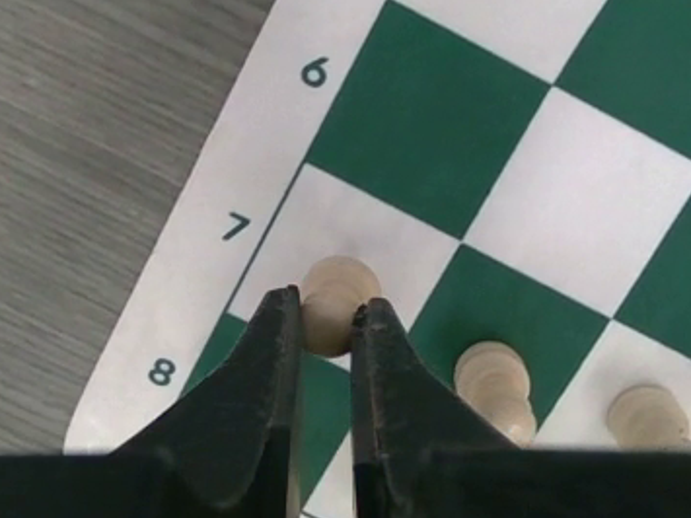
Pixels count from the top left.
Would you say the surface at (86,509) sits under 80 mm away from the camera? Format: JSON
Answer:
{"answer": true}
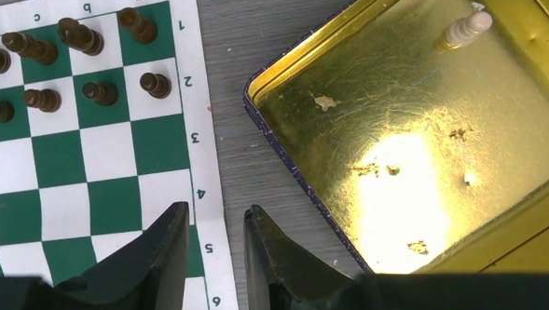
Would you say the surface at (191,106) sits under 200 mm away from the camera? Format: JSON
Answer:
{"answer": false}
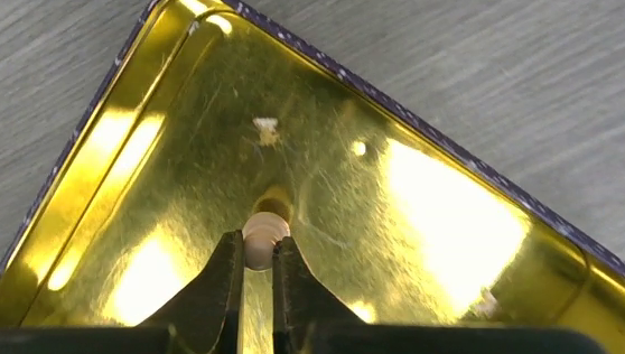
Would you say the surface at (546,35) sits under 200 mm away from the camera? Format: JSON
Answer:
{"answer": true}
